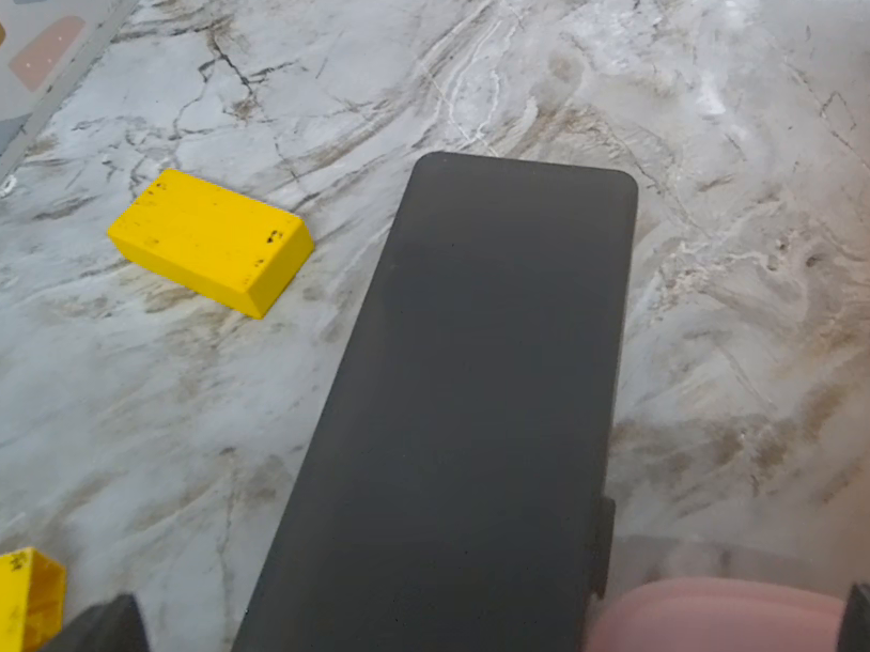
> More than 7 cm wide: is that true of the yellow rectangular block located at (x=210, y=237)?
nope
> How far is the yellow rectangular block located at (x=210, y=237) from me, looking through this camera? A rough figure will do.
Roughly 0.23 m from the viewpoint.
